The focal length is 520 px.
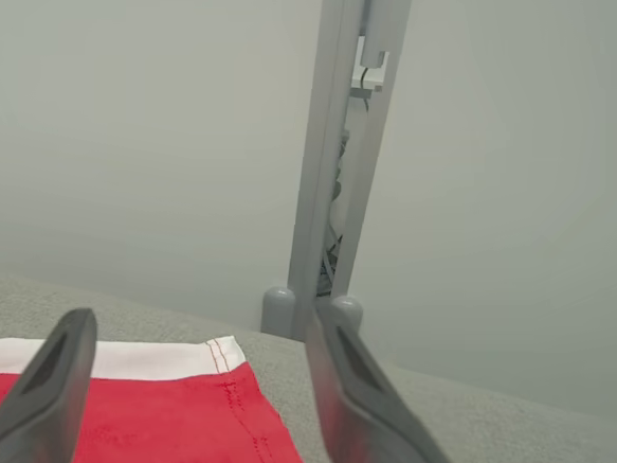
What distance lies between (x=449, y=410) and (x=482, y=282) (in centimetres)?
31.2

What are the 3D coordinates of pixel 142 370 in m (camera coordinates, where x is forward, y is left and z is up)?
(0.259, 0.086, -0.073)

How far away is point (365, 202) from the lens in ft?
1.905

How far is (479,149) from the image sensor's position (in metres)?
0.537

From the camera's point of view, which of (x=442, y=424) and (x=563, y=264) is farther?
(x=563, y=264)

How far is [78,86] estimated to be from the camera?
0.567 m

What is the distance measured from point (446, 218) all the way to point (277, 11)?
26.2 centimetres

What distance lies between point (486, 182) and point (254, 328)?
1.015ft

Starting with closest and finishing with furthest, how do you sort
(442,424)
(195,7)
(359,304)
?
(442,424)
(195,7)
(359,304)

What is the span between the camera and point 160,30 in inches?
20.91

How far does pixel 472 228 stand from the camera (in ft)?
1.869

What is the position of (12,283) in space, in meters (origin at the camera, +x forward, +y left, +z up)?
(0.346, 0.215, -0.037)

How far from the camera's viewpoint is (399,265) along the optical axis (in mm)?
603

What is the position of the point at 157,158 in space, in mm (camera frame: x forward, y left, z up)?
(588, 173, 85)

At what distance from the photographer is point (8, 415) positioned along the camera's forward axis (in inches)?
2.68

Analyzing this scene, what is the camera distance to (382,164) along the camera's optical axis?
559 mm

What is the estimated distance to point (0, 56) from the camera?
1.856 ft

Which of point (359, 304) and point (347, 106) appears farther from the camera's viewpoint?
point (359, 304)

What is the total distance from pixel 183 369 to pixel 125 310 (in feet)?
0.326

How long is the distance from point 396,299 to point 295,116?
0.770 feet

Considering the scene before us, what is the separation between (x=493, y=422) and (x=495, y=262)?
304mm

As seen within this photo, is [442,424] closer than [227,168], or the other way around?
[442,424]

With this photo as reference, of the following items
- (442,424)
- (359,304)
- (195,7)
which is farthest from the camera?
(359,304)
